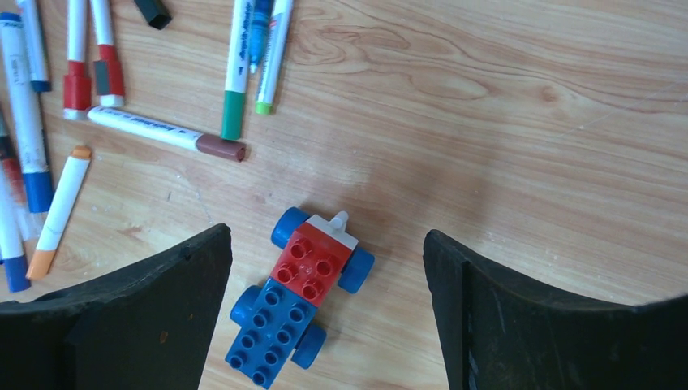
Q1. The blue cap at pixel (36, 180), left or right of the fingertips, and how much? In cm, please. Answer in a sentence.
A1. The lateral offset of the blue cap at pixel (36, 180) from the gripper fingertips is 22.5 cm to the left.

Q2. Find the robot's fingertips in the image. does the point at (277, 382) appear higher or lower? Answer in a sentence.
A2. In the image, the point at (277, 382) appears lower than the robot's fingertips.

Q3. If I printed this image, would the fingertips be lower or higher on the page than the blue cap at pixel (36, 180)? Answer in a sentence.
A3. In the image, the fingertips appear lower than the blue cap at pixel (36, 180).

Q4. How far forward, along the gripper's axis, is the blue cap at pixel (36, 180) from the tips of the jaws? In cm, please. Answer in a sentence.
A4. Only counting the approach direction, the blue cap at pixel (36, 180) is forward of the fingertip plane by 9.2 cm.

